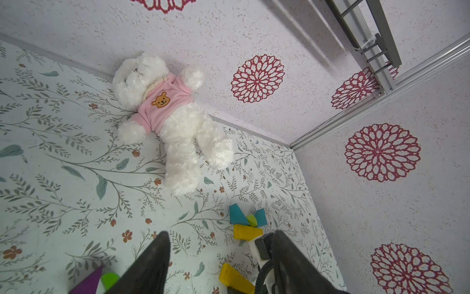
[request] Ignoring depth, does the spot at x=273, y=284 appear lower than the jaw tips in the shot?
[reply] yes
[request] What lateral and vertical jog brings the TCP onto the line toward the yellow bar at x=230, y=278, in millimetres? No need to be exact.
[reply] right: 14 / down: 276
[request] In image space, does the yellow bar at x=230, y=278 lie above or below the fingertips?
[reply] below
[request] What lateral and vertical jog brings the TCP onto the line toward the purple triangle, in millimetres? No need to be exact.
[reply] left: 174 / down: 157
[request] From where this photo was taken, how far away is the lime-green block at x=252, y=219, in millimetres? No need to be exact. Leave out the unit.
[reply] 416
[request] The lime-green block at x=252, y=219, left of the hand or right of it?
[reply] right
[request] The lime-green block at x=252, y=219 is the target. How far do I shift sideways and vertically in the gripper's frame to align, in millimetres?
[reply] right: 72 / down: 257
